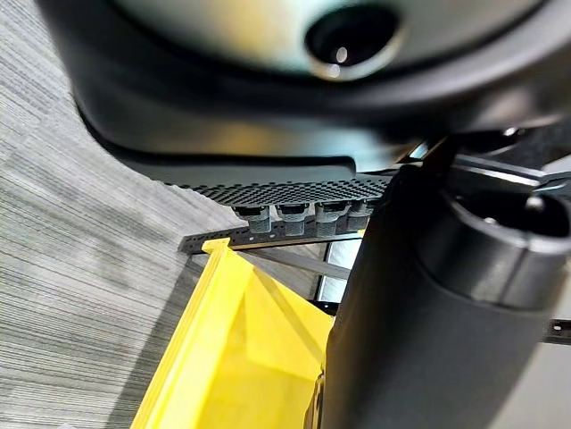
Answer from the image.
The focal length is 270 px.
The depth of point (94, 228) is 22.5 in.
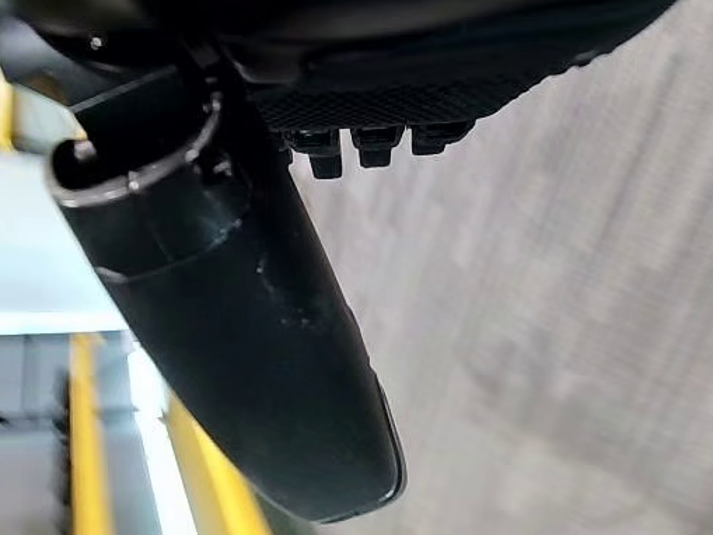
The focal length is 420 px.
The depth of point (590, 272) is 26.5 in.
